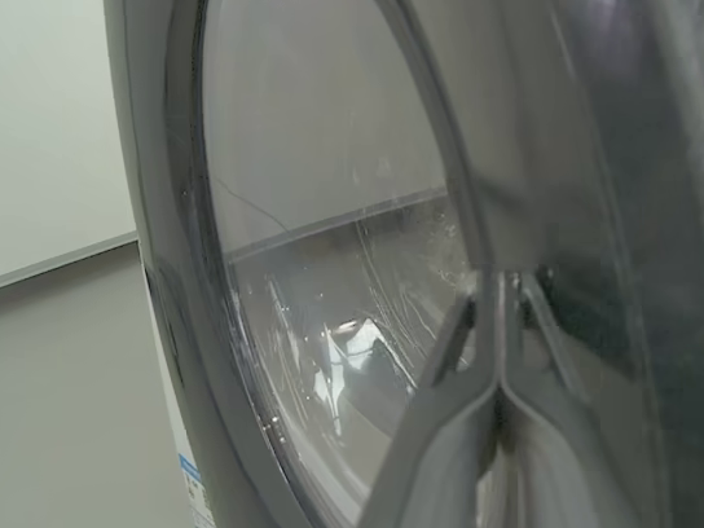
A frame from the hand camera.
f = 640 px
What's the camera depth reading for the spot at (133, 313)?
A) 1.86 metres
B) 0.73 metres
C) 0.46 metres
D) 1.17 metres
D
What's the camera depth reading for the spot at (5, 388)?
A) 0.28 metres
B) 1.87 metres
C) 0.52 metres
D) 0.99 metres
D
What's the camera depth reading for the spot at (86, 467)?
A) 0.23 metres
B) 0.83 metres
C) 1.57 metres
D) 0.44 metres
B
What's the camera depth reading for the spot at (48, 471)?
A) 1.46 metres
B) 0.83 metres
B
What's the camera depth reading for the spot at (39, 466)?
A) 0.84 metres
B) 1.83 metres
A
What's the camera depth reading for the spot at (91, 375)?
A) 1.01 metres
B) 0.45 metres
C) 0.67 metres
A
